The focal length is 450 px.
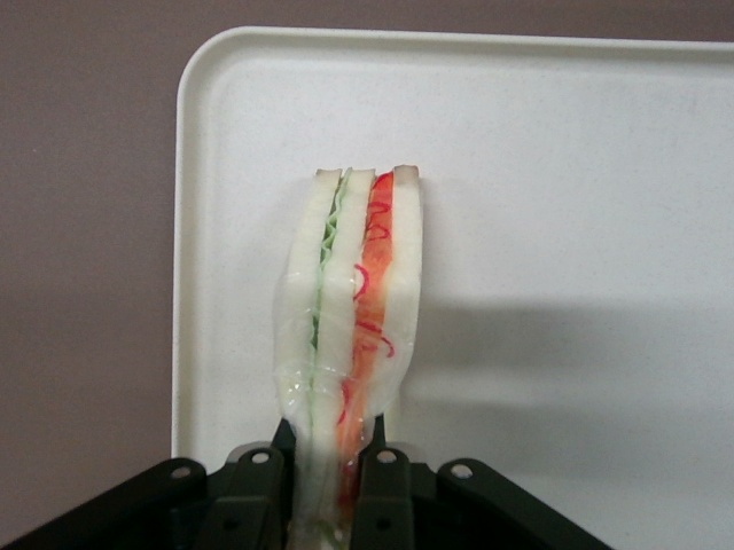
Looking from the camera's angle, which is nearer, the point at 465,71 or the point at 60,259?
the point at 465,71

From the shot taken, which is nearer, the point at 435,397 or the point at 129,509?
the point at 129,509

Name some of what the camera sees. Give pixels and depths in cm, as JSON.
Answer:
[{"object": "sandwich", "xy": [350, 298], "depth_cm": 14.7}, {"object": "tray", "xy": [551, 172], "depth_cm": 20.4}]

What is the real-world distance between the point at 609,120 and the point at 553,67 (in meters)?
0.035

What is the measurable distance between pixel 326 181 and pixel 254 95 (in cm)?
6.2

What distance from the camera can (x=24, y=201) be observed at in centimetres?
22.8

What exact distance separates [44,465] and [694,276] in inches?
13.66

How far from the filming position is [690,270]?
0.669 ft

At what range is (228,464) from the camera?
0.392 ft

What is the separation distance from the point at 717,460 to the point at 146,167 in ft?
1.026

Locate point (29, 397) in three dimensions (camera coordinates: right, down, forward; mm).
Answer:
(-185, 63, 240)

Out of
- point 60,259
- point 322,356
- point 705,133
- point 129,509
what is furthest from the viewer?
point 60,259

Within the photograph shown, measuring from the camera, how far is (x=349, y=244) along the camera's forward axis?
0.161 m

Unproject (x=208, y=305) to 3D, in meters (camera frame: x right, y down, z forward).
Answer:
(-0.081, 0.012, 0.222)

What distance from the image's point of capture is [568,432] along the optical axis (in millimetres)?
216

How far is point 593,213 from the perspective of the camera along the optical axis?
0.671 ft

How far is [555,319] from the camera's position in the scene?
211mm

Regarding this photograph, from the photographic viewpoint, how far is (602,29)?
0.646 ft
